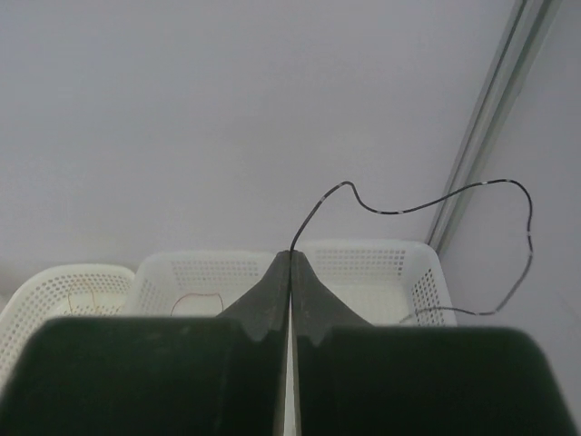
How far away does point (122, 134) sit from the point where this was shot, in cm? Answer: around 49.4 centimeters
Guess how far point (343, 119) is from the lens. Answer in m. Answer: around 0.497 meters
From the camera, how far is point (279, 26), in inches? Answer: around 16.2 inches
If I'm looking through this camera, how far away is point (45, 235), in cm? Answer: around 63.1 centimeters
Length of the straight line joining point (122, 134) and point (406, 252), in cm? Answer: around 52.9 centimeters
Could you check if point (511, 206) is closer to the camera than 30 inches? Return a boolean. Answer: true
